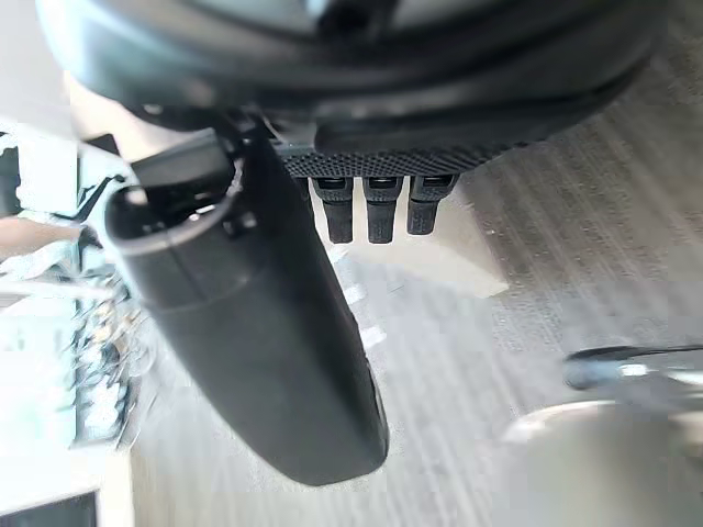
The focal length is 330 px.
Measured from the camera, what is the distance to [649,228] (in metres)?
0.53

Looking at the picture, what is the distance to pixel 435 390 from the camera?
691 mm

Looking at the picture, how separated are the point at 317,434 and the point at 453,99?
0.06 metres

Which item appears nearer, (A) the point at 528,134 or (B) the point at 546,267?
(A) the point at 528,134

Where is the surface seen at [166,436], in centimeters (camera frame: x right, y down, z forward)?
(-70.2, 62.6, 123.4)

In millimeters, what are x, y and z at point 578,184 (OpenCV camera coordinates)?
(394, -146, 589)

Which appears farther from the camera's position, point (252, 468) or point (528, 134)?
point (252, 468)

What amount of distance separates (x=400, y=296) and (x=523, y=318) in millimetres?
261

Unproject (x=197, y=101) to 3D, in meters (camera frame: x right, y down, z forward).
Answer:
(-0.022, -0.023, 0.046)

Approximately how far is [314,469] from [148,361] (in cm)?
160.4

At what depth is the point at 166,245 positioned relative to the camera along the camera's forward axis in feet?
0.14

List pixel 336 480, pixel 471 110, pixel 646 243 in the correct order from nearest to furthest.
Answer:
pixel 471 110 < pixel 336 480 < pixel 646 243

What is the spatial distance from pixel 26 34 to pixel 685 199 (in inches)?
28.95

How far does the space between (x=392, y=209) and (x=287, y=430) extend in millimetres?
107

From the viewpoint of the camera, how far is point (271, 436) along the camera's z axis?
0.07 metres

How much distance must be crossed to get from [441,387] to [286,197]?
0.71m

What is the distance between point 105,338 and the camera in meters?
1.58

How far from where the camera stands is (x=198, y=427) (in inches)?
44.64

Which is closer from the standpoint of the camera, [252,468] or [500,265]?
[500,265]

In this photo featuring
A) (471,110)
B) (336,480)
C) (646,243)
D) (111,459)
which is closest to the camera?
(471,110)

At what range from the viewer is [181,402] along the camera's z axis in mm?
1210

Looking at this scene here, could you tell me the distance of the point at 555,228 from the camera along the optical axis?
60.1 cm

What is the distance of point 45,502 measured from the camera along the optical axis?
111.7 cm
